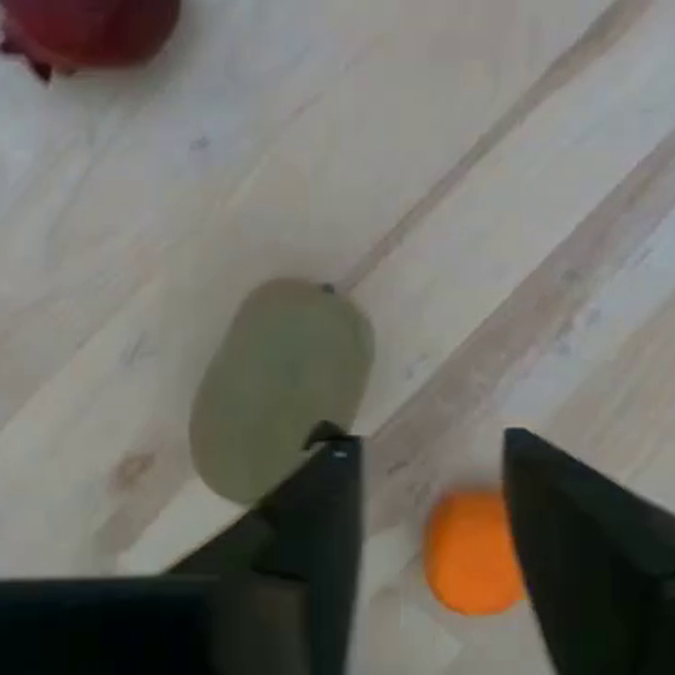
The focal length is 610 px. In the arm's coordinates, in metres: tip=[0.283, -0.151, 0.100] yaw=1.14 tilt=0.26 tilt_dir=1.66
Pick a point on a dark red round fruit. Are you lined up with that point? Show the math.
Dark red round fruit: at (90, 29)
Going straight down, the gripper lands at: (341, 339)
Offset right in the picture ≈ -0.065 m
Offset up in the picture ≈ 0.086 m
Picture right, in the arm's axes = (cos(yaw), sin(yaw)) = (cos(1.14), sin(1.14)) = (0.418, 0.909)
Picture up, in the arm's axes = (-sin(yaw), cos(yaw)) = (-0.909, 0.418)
Move = offset right · picture right + offset up · picture up = -0.065 · (0.418, 0.909) + 0.086 · (-0.909, 0.418) = (-0.105, -0.023) m
Target = tip + move = (0.283, -0.151) + (-0.105, -0.023) = (0.178, -0.174) m
Length of the move = √((-0.105)² + (-0.023)²) = 0.107 m
Lined up (within 0.02 m)? 0.107 ≥ 0.02, so no
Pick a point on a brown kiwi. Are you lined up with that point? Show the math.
Brown kiwi: at (280, 383)
Going straight down, the gripper lands at: (341, 339)
Offset right in the picture ≈ -0.022 m
Offset up in the picture ≈ -0.010 m
Picture right, in the arm's axes = (cos(yaw), sin(yaw)) = (cos(1.14), sin(1.14)) = (0.418, 0.909)
Picture up, in the arm's axes = (-sin(yaw), cos(yaw)) = (-0.909, 0.418)
Move = offset right · picture right + offset up · picture up = -0.022 · (0.418, 0.909) + (-0.010) · (-0.909, 0.418) = (0.000, -0.024) m
Target = tip + move = (0.283, -0.151) + (0.000, -0.024) = (0.283, -0.175) m
Length of the move = √(0.000² + (-0.024)²) = 0.024 m
Lined up (within 0.02 m)? 0.024 ≥ 0.02, so no
